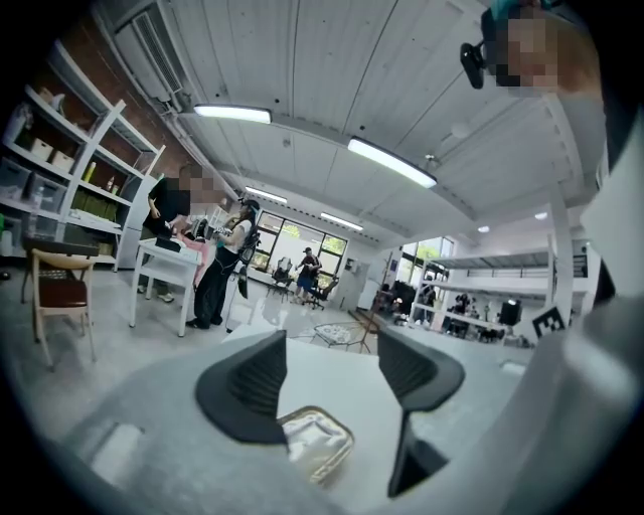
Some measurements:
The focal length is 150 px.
Depth of point (404, 296) from the viewer (centimetres)? Round it. Leave out the unit.
474
Judging by depth only, is point (439, 155) nearer to the viewer than point (246, 171)? Write 1 for yes and 0 for no.
1
Does the gap between the lens and point (265, 183) exceed 600 centimeters? Write 1 for yes and 0 for no.
0
Which is further off, point (416, 228) or point (268, 239)?
point (268, 239)
Say how far point (439, 155) is from point (416, 228). I need it in centimetres. Round it. Leave out the unit.
240
Find the distance between point (280, 230) and the camera. I need it in centimetres. Round it. Leave out the unit.
442
how far is point (265, 183) from point (268, 239) in real life
I need it in centimetres. Round it. Leave out the unit.
165
What is the true 3D distance from point (404, 296) to point (246, 171) (centimetres)? Round it. Leave out the unit.
599
